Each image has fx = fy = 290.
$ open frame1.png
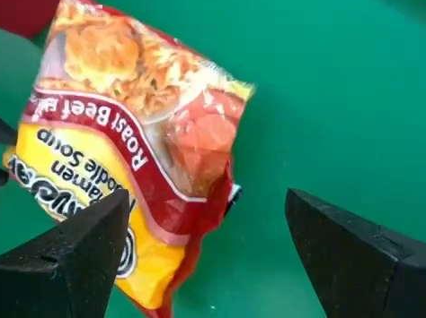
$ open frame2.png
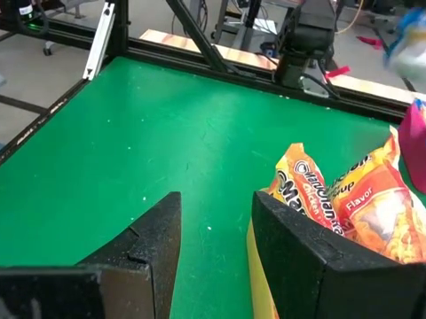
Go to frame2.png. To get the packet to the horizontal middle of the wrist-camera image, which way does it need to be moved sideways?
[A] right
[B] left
B
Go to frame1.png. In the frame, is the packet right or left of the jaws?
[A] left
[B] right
A
